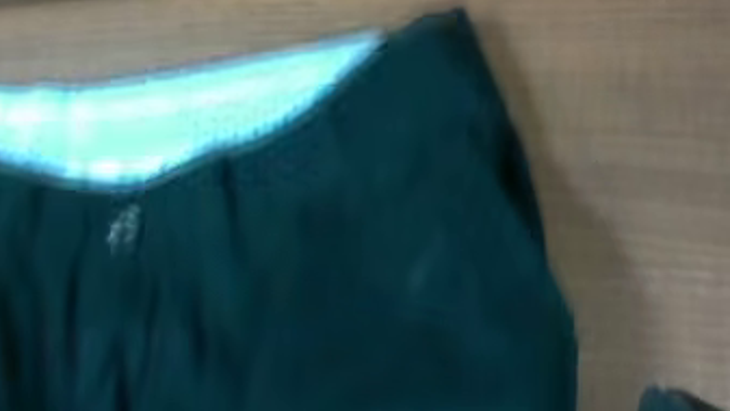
- Is the gap between the camera and the shorts @ <167, 340> smaller than 10 cm? True or false?
= false
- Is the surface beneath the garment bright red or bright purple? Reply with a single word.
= Brown
- distance camera the surface at <397, 111>
Give it in centimetres. Leave out the unit.
= 30.5
- How much distance lies between the shorts @ <167, 340> and the surface at <356, 35>, point to point (centimetres)? Leave out the unit.
= 16.3
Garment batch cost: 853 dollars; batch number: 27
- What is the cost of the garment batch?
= The garment batch costs 853 dollars.
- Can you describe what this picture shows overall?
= A dark teal garment with a gathered front lies on a light brown, wood-like surface. A bright, pale aqua area shows at its top opening, and a small pale mark sits just below it. The image is blurry, and a small part of a dark object shows in the bottom right corner.
- How far away from the viewer does the surface at <668, 109> sit (centimetres)? Leave out the unit.
= 28.1
